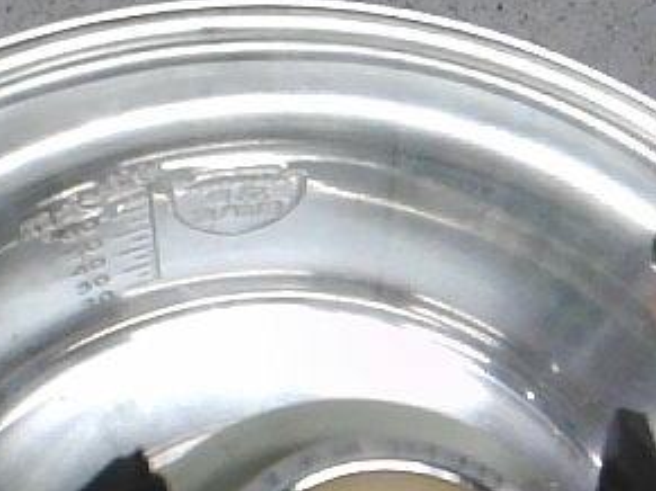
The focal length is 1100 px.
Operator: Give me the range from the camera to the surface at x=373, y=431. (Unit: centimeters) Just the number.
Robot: 21
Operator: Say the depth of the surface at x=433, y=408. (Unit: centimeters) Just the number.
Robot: 25
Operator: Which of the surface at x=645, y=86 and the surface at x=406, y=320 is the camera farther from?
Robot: surface at x=645, y=86
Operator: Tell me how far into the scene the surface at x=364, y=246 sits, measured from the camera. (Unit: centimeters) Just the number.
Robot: 24
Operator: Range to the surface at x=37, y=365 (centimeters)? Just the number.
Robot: 22
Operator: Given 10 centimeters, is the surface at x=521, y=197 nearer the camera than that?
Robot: no
